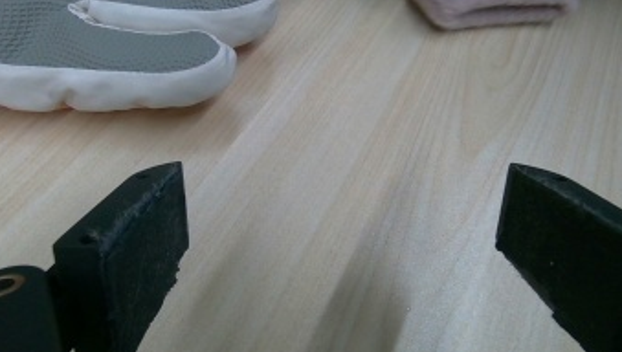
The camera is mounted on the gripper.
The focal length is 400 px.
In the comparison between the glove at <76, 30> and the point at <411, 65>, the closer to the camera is the glove at <76, 30>.
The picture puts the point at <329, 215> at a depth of 0.137 meters.
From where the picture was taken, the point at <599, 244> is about 0.069 meters away.
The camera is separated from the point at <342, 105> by 0.158 meters.
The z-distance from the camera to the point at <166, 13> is 0.132 meters.
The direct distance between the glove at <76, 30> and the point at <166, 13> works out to 0.028 meters.
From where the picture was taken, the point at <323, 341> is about 0.120 meters away.
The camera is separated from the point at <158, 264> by 0.079 meters.
